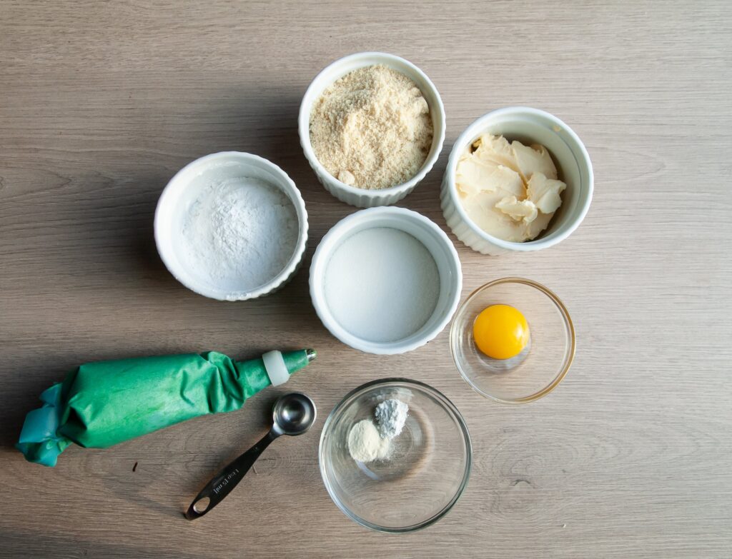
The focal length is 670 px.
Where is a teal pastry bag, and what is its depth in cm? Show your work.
Pixel: (145, 398)
Edges: (22, 430), (314, 353)
Size in the image = √((314 − 22)² + (430 − 353)²) = 302 px
Real size ≈ 17.6 cm
Distance from the camera = focal length × real size ÷ size in the image = 670 × 17.6 ÷ 302 = 39.0 cm
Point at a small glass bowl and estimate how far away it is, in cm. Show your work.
Pixel: (407, 463)
Edges: (339, 507), (457, 410)
Size in the image = √((457 − 339)² + (507 − 410)²) = 153 px
Real size ≈ 9.5 cm
Distance from the camera = focal length × real size ÷ size in the image = 670 × 9.5 ÷ 153 = 41.6 cm
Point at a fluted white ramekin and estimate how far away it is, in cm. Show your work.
Pixel: (338, 73)
Edges: (362, 206), (377, 53)
Size in the image = √((377 − 362)² + (206 − 53)²) = 154 px
Real size ≈ 9.2 cm
Distance from the camera = focal length × real size ÷ size in the image = 670 × 9.2 ÷ 154 = 40.0 cm
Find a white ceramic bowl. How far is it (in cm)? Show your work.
Pixel: (526, 134)
Edges: (456, 234), (576, 134)
Size in the image = √((576 − 456)² + (234 − 134)²) = 156 px
Real size ≈ 9.3 cm
Distance from the camera = focal length × real size ÷ size in the image = 670 × 9.3 ÷ 156 = 39.9 cm
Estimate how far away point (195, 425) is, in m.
0.418
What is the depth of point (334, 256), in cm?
40.2
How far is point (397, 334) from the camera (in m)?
0.396
